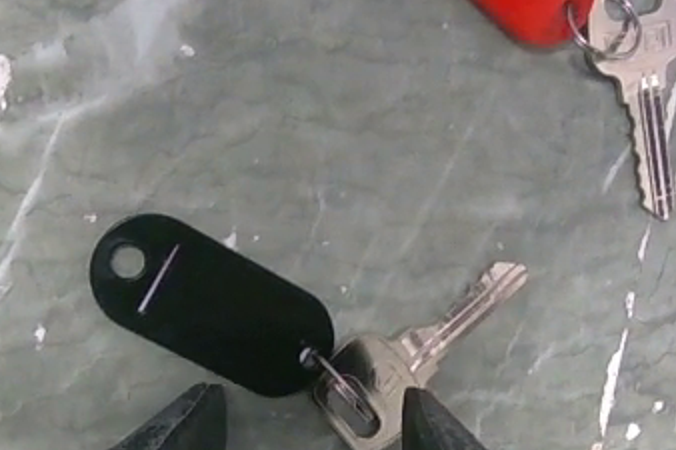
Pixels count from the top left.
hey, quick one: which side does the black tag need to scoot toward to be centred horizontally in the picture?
Right.

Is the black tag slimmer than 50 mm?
Yes.

